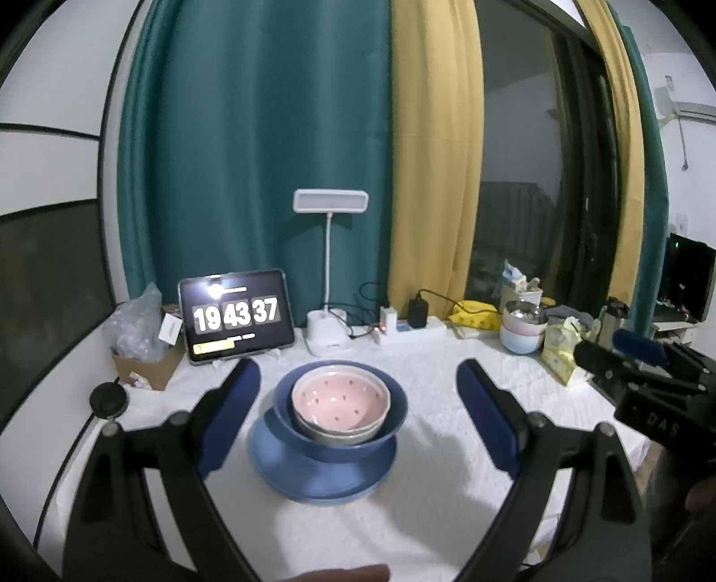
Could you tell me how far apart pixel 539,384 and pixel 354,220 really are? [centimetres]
roughly 55.7 centimetres
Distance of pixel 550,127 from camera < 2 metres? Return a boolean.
true
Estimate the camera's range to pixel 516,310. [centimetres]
59.1 centimetres or so.
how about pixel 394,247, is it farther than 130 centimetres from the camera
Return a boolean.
false
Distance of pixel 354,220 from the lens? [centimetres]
Pixel 354,220 sits about 63.0 centimetres away.
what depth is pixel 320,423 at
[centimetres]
Maybe 33.0 centimetres.
